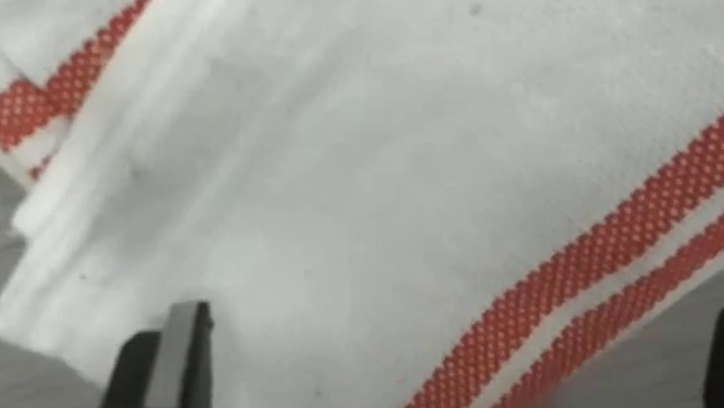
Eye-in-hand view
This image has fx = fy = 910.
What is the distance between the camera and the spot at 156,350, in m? 0.140 m
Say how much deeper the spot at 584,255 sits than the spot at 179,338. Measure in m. 0.028 m
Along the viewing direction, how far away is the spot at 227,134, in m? 0.159 m
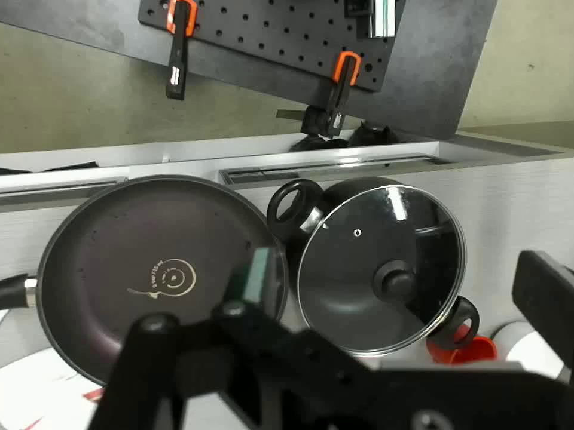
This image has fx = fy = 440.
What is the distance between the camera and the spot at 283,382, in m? 0.094 m
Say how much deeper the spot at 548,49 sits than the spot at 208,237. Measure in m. 0.965 m
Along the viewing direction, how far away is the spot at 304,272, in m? 0.542 m
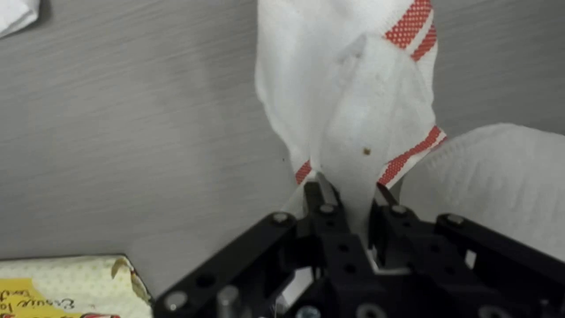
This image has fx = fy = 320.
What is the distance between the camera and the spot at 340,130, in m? 0.142 m
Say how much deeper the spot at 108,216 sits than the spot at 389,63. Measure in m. 0.251 m
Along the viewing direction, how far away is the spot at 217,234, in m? 0.400 m
